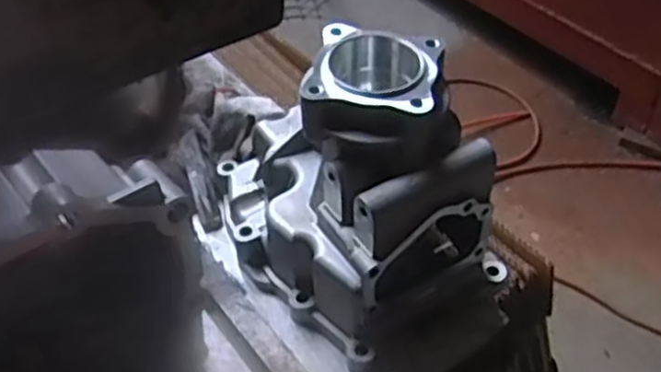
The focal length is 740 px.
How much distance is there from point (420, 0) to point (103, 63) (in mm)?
1686

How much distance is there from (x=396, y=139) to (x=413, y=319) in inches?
6.64

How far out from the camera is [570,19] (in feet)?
5.149

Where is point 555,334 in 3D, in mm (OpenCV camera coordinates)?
(375, 248, 1211)

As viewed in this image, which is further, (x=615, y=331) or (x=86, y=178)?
(x=615, y=331)

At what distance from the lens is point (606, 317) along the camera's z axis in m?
1.220

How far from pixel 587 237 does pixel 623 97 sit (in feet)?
1.174

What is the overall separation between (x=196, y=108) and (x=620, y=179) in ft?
3.302

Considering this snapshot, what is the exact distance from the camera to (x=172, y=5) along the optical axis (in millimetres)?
276

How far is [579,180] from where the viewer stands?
56.91 inches

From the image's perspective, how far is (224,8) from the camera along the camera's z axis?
0.959ft

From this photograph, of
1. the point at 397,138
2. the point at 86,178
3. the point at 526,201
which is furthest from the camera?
the point at 526,201

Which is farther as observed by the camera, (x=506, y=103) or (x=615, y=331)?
(x=506, y=103)

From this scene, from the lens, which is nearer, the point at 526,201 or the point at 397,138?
the point at 397,138

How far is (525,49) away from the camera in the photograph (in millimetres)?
1723

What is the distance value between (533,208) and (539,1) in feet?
1.628

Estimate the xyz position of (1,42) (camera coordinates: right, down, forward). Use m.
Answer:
(-0.106, -0.046, 0.245)

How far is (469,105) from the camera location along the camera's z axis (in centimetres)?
162.5

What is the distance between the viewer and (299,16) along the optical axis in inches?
74.78

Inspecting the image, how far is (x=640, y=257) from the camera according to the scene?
134.2 cm

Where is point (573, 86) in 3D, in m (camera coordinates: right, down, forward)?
(0.544, -0.224, 1.635)

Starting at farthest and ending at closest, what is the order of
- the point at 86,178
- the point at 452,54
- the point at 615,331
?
the point at 452,54, the point at 615,331, the point at 86,178

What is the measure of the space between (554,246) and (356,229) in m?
0.892
